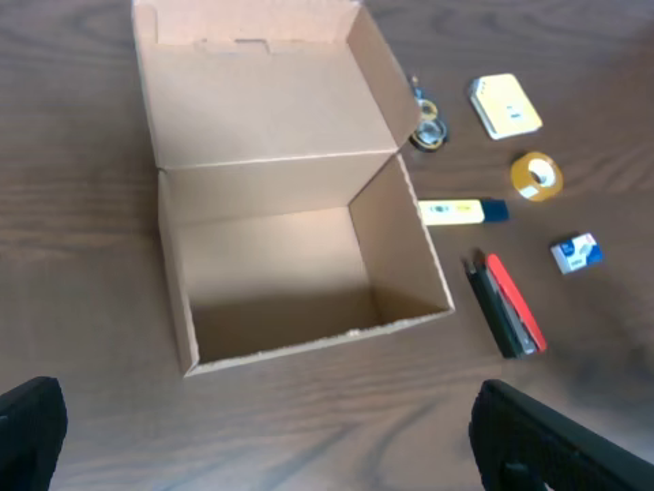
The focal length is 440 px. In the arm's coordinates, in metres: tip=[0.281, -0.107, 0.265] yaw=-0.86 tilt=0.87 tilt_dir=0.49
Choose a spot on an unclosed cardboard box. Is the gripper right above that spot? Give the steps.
Unclosed cardboard box: at (303, 268)
Spot straight below the gripper: (173, 418)
Error right in the picture ≈ 0.107 m
Error up in the picture ≈ 0.132 m
Picture right, in the arm's axes = (cos(yaw), sin(yaw)) = (cos(-0.86), sin(-0.86)) = (0.652, -0.758)
Picture up, in the arm's axes = (-sin(yaw), cos(yaw)) = (0.758, 0.652)
Move = error right · picture right + error up · picture up = 0.107 · (0.652, -0.758) + 0.132 · (0.758, 0.652) = (0.170, 0.005) m
New position = tip + move = (0.281, -0.107) + (0.170, 0.005) = (0.451, -0.102) m
Length of the move = √(0.170² + 0.005²) = 0.170 m
Lined up (within 0.02 m)? 0.170 ≥ 0.02, so no
